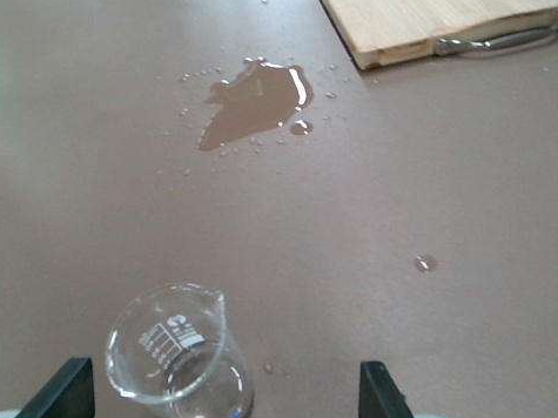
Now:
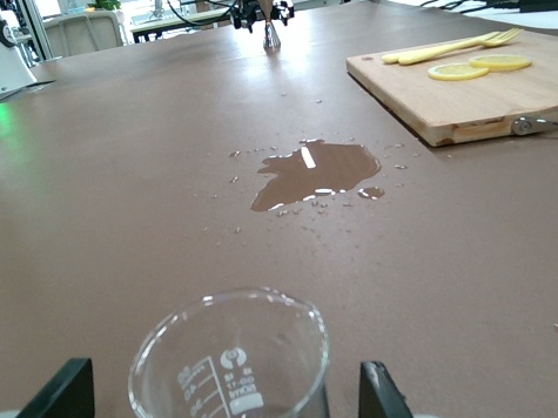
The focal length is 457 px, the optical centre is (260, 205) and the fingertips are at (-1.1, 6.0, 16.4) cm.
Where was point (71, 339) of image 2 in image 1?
[52, 307]
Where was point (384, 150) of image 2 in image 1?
[319, 74]
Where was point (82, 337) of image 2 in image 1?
[62, 304]
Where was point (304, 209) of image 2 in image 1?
[244, 148]
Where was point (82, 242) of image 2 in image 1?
[54, 189]
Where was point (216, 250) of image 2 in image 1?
[170, 197]
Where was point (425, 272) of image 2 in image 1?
[334, 215]
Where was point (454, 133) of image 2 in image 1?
[380, 57]
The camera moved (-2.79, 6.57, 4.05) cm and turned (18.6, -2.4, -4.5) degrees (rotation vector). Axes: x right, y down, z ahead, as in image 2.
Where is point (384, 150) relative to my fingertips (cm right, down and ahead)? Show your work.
In image 1: (319, 74)
Lens distortion: small
Corrected for the turn = (319, 74) rotated by (-18.6, 2.4, 4.5) degrees = (340, 231)
Parallax in y = 231 − 150 = 81 px
Pixels from centre = 231 − 205 = 26 px
Depth = (focal length × move down − pixels from centre × move ahead) / parallax = (457 × 6.57 − 26 × 4.05) / 81 = (3002.49 − 105.3) / 81 = 2897.19 / 81 = 35.8 cm
Right of the camera = (x − centre x) × depth / focal length = (384 − 260) × 35.8 / 457 = 9.7 cm
Down from the camera = (y − centre y) × depth / focal length = (150 − 205) × 35.8 / 457 = -4.3 cm
From the fingertips = (right, down, depth) − fingertips = (9.7, -4.3, 35.8) − (-1.1, 6.0, 16.4) = (10.8, -10.3, 19.4) cm
Is that point where the fingertips would close? no
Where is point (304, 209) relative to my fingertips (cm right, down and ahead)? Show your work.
In image 1: (244, 148)
Lens distortion: small
Corrected for the turn = (244, 148) rotated by (-18.6, 2.4, 4.5) degrees = (262, 297)
Parallax in y = 297 − 209 = 88 px
Pixels from centre = 297 − 205 = 92 px
Depth = (focal length × move down − pixels from centre × move ahead) / parallax = (457 × 6.57 − 92 × 4.05) / 88 = (3002.49 − 372.6) / 88 = 2629.89 / 88 = 29.9 cm
Right of the camera = (x − centre x) × depth / focal length = (304 − 260) × 29.9 / 457 = 2.9 cm
Down from the camera = (y − centre y) × depth / focal length = (209 − 205) × 29.9 / 457 = 0.3 cm
From the fingertips = (right, down, depth) − fingertips = (2.9, 0.3, 29.9) − (-1.1, 6.0, 16.4) = (4.0, -5.7, 13.5) cm
Is that point where the fingertips would close? no
